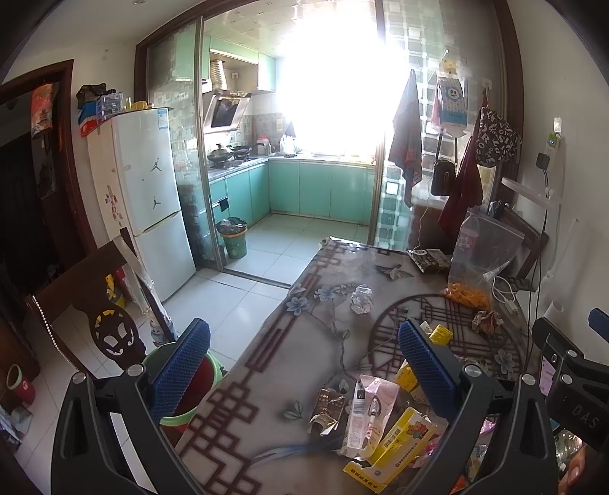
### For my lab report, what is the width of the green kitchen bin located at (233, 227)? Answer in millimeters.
I'd say 225 millimeters.

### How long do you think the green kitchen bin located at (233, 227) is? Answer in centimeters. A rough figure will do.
around 40 centimeters

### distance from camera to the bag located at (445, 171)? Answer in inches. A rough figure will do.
Estimated at 37 inches.

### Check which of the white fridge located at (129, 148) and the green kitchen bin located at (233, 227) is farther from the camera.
It would be the green kitchen bin.

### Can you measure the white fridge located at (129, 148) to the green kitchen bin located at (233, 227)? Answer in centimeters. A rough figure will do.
They're about 119 centimeters apart.

